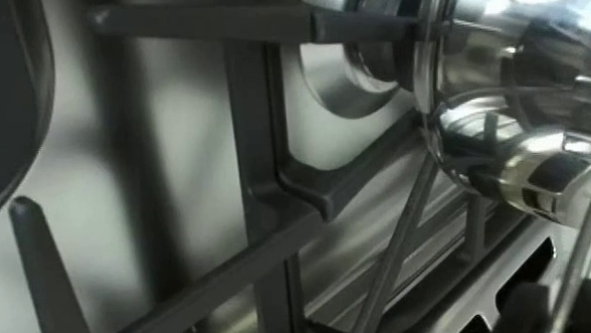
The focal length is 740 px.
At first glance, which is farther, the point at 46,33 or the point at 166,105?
the point at 166,105

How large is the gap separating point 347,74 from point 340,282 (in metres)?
0.109

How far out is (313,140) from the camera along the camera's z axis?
0.363 metres

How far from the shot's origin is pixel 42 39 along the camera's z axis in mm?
239

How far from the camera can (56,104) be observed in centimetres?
27.2

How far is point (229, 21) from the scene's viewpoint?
8.69 inches

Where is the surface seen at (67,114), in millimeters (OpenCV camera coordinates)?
(-78, -17, 276)

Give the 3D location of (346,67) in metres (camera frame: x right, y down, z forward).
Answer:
(0.026, -0.048, 0.371)

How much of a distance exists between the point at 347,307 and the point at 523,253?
0.128m

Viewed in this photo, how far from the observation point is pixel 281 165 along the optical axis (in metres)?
0.293

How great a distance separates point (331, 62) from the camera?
1.192 ft

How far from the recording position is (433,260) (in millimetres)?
418

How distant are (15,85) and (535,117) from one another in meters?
0.148

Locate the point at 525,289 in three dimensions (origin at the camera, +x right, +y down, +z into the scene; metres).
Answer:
(0.049, 0.026, 0.150)

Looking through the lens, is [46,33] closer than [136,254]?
Yes

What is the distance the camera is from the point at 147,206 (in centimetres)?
31.4

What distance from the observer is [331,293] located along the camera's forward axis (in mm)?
388

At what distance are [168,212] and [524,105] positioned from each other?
6.51 inches

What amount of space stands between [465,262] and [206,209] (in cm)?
16.6
